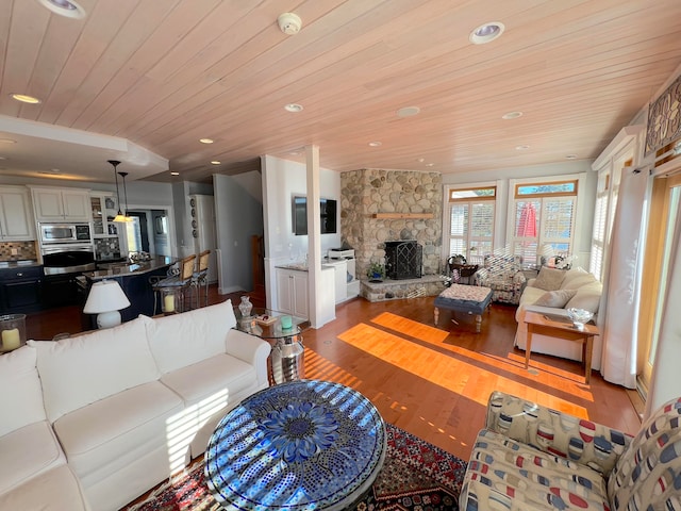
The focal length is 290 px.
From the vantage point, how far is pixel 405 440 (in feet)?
6.83

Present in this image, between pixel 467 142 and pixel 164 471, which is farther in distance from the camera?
pixel 467 142

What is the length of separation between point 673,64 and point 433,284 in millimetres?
4542

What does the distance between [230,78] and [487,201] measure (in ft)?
18.6

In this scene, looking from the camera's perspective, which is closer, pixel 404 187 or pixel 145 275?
pixel 145 275

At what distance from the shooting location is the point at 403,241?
242 inches

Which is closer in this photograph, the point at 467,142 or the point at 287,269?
the point at 467,142

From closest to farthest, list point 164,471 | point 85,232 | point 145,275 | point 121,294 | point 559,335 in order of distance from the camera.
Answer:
point 164,471
point 121,294
point 559,335
point 145,275
point 85,232

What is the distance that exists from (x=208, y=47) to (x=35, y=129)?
8.67 ft

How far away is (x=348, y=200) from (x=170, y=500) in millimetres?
5171

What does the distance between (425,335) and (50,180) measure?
7.47 meters

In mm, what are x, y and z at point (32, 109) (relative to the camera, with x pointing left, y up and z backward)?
(2720, 1292, -2521)

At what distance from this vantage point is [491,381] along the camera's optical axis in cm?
282

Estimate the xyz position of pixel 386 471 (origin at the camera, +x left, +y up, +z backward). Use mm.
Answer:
(-297, -1384, -1834)

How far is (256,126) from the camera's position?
299 centimetres

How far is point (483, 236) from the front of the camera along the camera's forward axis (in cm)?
616

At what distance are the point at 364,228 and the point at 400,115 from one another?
10.5 ft

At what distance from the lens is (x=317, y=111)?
260 cm

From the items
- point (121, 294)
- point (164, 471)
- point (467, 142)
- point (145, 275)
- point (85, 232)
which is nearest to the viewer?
point (164, 471)

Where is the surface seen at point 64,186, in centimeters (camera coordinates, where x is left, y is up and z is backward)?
(549, 136, -568)

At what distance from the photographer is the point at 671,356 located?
179 cm

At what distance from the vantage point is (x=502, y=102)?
245cm

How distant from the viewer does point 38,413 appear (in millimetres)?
1614
